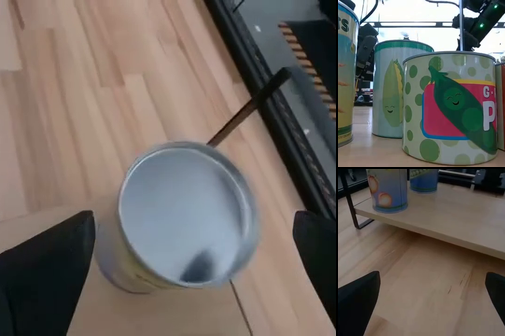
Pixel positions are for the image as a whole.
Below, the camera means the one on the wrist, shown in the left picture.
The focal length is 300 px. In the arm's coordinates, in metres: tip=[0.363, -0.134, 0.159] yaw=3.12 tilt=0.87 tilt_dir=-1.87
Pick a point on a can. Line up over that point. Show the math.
Can: at (186, 224)
Going straight down, the gripper lands at: (178, 236)
Error right in the picture ≈ 0.005 m
Error up in the picture ≈ 0.006 m
Picture right, in the arm's axes = (cos(yaw), sin(yaw)) = (cos(3.12), sin(3.12)) = (-1.000, 0.022)
Picture up, in the arm's axes = (-sin(yaw), cos(yaw)) = (-0.022, -1.000)
Move = error right × picture right + error up × picture up = 0.005 × (-1.000, 0.022) + 0.006 × (-0.022, -1.000) = (-0.005, -0.006) m
Goal = tip + move = (0.363, -0.134) + (-0.005, -0.006) = (0.358, -0.140) m
Distance to move = √((-0.005)² + (-0.006)²) = 0.008 m
Lined up to begin with (within 0.02 m)? 0.008 < 0.02, so yes
